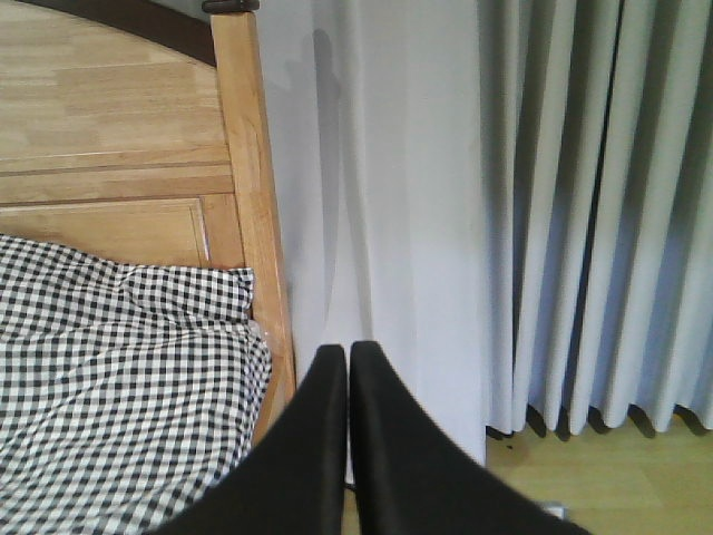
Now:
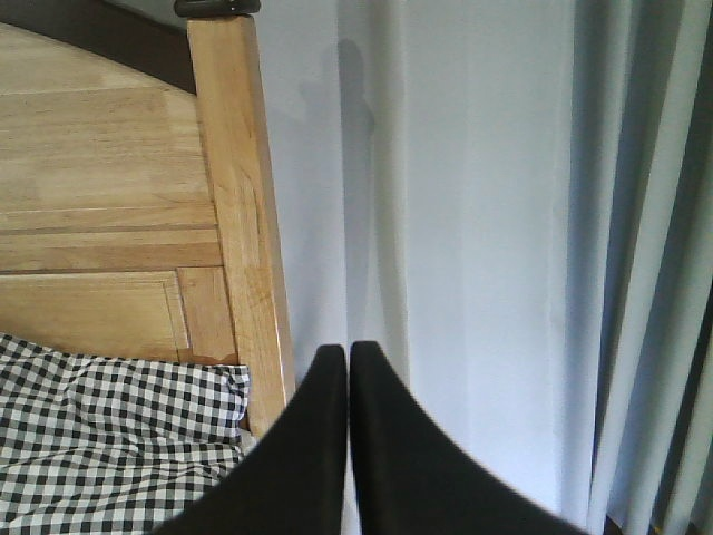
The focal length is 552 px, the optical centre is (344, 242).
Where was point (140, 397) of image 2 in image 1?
[175, 289]
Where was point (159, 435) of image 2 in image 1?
[190, 315]
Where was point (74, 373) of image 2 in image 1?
[124, 275]
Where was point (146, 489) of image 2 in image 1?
[187, 339]
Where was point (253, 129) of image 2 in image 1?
[256, 91]
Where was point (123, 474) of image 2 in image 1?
[169, 333]
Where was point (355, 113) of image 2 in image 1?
[327, 83]
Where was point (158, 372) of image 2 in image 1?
[187, 273]
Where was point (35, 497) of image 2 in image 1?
[110, 343]
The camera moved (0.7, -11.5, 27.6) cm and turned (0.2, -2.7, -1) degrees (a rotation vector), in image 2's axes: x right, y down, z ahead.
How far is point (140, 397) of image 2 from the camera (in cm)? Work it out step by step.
Same point in image 1: (175, 289)
Lens distortion: small
With the camera's turn undone = (175, 289) rotated by (-0.2, 2.7, 1) degrees = (202, 288)
Shift in y = 288 − 397 = -109 px
Pixels from centre = 288 − 242 = 46 px
Depth = (focal length × move down − pixels from centre × move ahead) / shift = (552 × (-11.5) − 46 × 27.6) / (-109) = (-6348 − 1269.6) / (-109) = -7617.6 / (-109) = 69.9 cm
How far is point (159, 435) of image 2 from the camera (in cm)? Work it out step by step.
Same point in image 1: (190, 315)
Lens distortion: small
With the camera's turn undone = (190, 315) rotated by (-0.2, 2.7, 1) degrees = (216, 314)
Shift in y = 314 − 435 = -121 px
Pixels from centre = 314 − 242 = 72 px
Depth = (focal length × move down − pixels from centre × move ahead) / shift = (552 × (-11.5) − 72 × 27.6) / (-121) = (-6348 − 1987.2) / (-121) = -8335.2 / (-121) = 68.9 cm
